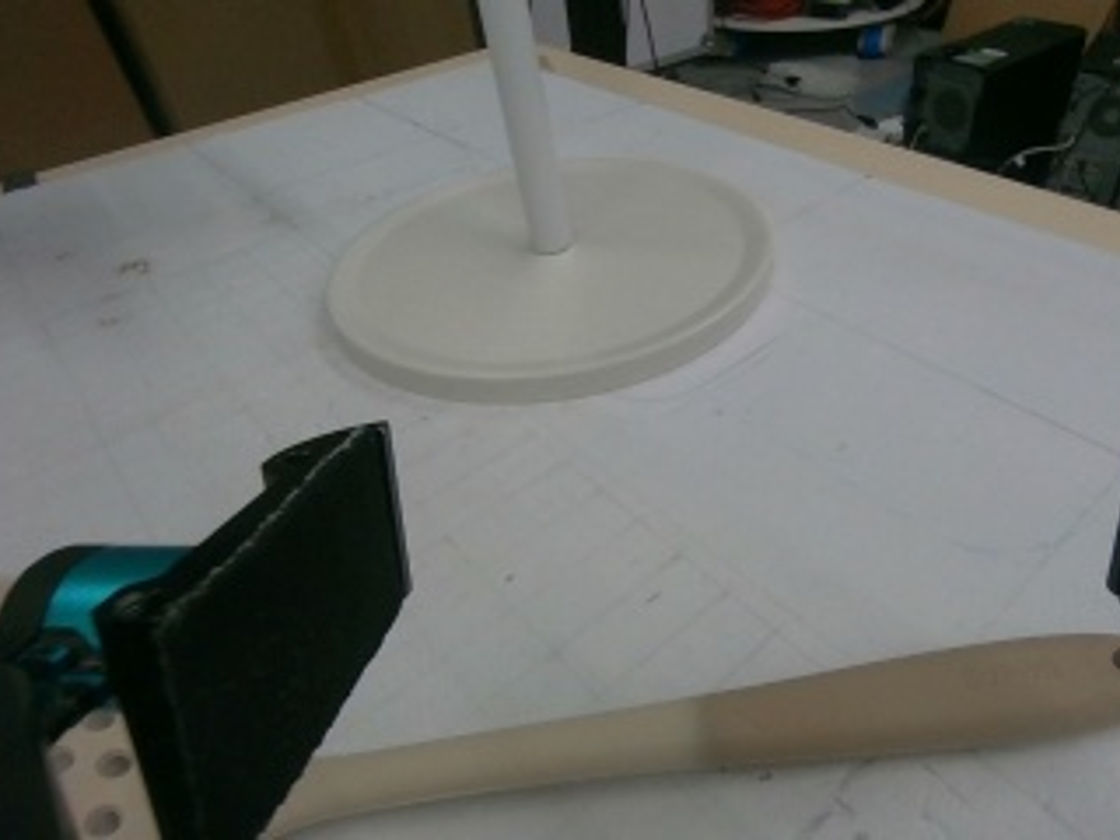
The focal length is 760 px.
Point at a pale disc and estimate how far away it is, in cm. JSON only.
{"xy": [481, 323], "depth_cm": 31.7}
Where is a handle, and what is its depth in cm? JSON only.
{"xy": [1002, 691], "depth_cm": 17.6}
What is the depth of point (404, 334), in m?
0.31
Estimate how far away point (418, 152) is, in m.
0.50
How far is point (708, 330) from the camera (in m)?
0.31
